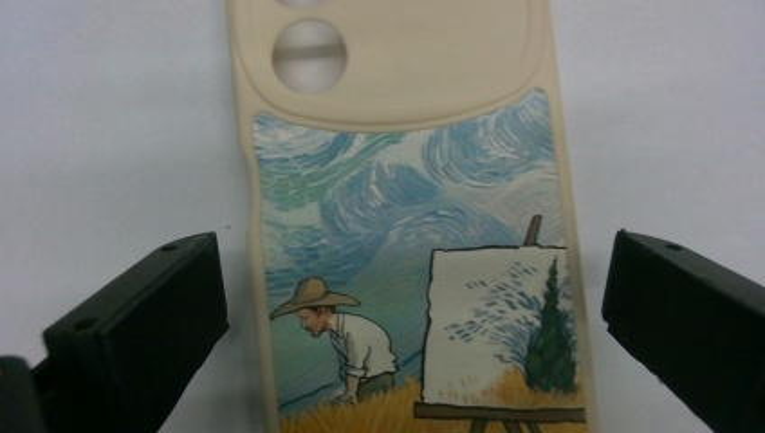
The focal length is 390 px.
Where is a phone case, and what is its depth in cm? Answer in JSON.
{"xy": [421, 323], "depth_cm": 9.6}
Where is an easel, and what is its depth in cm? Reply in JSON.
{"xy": [428, 410], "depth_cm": 9.5}
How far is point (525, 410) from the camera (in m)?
0.095
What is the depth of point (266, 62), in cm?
10.2
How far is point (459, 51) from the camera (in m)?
0.104
